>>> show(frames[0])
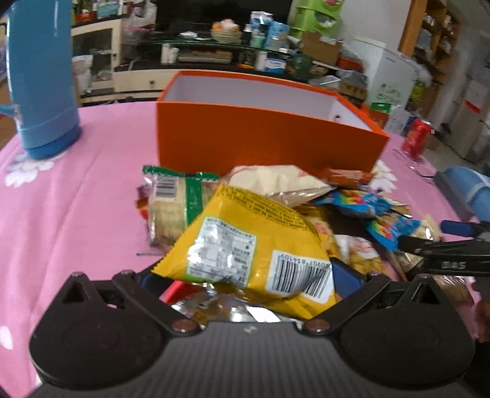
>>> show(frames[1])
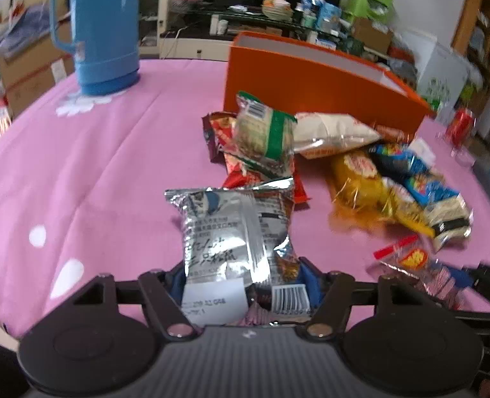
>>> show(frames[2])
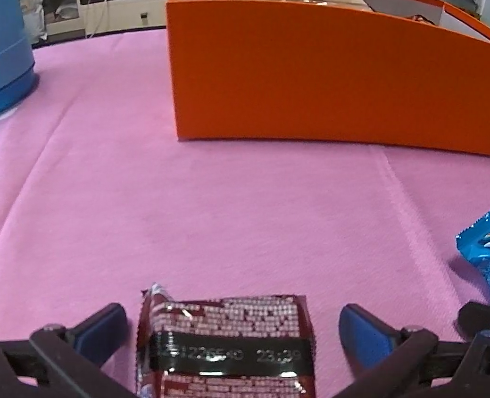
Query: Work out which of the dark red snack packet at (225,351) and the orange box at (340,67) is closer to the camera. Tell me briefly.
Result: The dark red snack packet, by the look of it.
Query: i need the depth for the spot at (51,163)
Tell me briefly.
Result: About 9.3 inches from the camera.
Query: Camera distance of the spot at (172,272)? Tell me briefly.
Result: The camera is 6.8 inches from the spot at (172,272).
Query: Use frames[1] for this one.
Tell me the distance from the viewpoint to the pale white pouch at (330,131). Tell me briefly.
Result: 8.6 inches from the camera.
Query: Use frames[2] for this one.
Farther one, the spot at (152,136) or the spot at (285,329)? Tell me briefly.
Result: The spot at (152,136), by depth.
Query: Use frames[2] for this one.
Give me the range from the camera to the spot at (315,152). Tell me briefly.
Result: Roughly 9.8 inches from the viewpoint.
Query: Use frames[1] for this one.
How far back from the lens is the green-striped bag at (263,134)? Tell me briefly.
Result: It's roughly 7.6 inches from the lens.
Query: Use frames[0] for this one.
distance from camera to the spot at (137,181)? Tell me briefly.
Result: Close to 10.2 inches.
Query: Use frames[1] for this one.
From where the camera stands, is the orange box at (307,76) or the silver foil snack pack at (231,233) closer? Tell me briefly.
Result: The silver foil snack pack is closer to the camera.
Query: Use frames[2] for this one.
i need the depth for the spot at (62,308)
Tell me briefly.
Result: 6.0 inches, roughly.
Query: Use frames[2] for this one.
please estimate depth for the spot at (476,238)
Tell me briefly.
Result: Approximately 6.6 inches.
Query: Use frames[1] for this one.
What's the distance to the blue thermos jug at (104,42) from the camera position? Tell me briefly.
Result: Close to 11.0 inches.
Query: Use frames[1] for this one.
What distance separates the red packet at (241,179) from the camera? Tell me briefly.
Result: I'd say 7.7 inches.
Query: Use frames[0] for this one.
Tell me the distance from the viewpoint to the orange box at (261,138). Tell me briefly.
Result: 9.4 inches.
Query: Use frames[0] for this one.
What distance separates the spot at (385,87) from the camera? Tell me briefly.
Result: 62.9 inches or so.
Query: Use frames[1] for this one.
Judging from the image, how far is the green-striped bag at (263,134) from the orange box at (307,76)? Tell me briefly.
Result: Around 5.0 inches.
